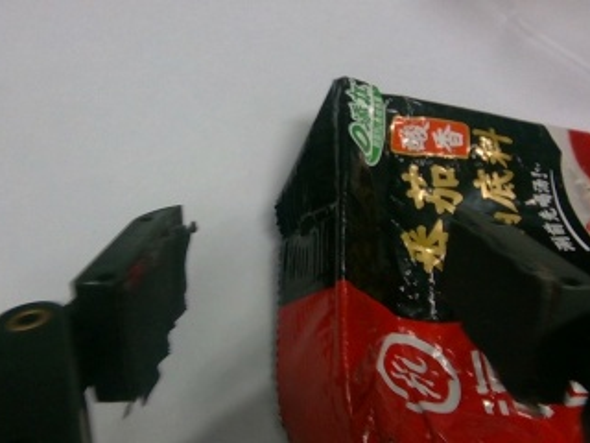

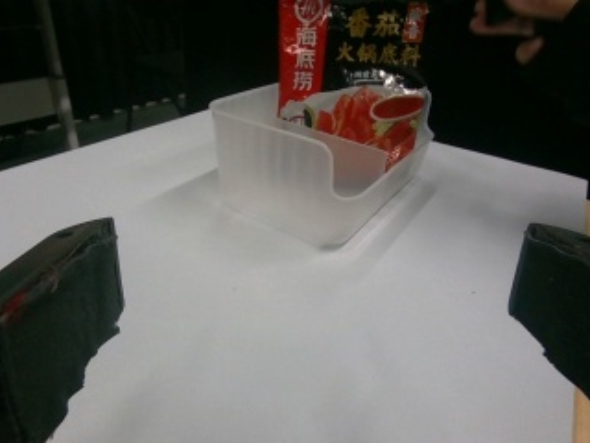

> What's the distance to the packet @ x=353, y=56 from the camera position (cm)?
About 37.7 cm
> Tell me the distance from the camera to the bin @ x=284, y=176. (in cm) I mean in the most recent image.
About 30.9 cm
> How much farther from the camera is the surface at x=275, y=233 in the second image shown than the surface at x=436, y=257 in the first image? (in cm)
19.7 cm
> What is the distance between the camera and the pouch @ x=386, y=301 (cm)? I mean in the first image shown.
About 12.9 cm
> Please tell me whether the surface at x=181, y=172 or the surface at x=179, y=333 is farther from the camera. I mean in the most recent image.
The surface at x=181, y=172
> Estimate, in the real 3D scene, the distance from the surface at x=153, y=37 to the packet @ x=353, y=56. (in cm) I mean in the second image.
About 233.9 cm
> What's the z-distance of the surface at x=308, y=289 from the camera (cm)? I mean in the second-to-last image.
About 12.6 cm
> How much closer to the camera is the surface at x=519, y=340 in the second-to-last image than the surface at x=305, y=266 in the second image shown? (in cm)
23.5 cm
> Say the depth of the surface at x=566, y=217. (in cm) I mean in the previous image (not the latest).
About 15.5 cm
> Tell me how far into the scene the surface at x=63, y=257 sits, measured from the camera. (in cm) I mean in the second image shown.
About 7.1 cm
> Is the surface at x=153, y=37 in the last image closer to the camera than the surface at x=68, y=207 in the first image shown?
No
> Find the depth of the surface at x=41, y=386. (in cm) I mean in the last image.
About 6.3 cm
